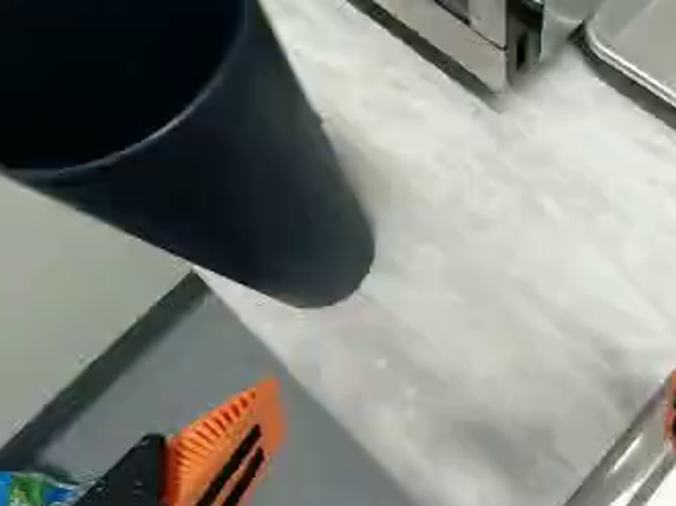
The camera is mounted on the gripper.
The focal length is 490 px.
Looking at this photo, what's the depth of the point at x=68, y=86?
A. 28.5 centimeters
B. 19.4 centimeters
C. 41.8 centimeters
B
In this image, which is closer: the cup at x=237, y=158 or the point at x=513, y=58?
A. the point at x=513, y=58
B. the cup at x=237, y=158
B
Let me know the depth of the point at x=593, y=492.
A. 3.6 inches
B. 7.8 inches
B
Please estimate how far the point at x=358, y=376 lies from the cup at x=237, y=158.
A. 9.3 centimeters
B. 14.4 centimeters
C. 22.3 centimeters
B
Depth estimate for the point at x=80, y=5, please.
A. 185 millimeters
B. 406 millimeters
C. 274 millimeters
A
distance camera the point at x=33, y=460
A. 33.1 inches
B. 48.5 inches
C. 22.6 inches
B
